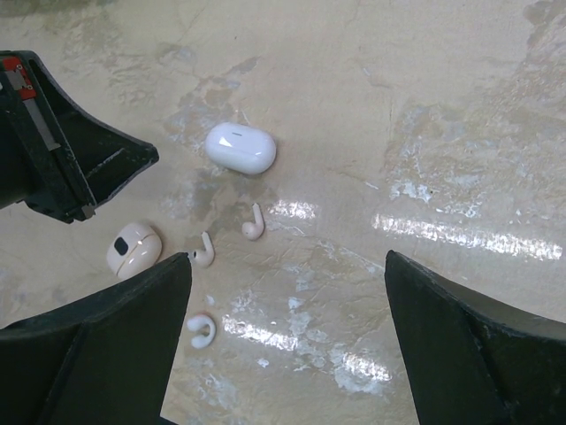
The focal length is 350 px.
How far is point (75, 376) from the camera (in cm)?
6.9
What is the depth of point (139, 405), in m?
0.098
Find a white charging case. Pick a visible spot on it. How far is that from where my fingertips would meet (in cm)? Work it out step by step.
Where the fingertips would meet: at (286, 259), depth ≈ 14.9 cm
White charging case: at (240, 148), depth ≈ 29.0 cm
Ahead = object depth - fingertip depth = 29.0 - 14.9 = 14.1 cm
Right of the fingertips ≈ -3.9 cm
Down from the fingertips ≈ -7.6 cm
Straight-line distance = sqrt(ahead^2 + right^2 + down^2) = sqrt(14.1^2 + (-3.9)^2 + (-7.6)^2) = 16.5 cm
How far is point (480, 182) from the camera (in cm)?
24.8
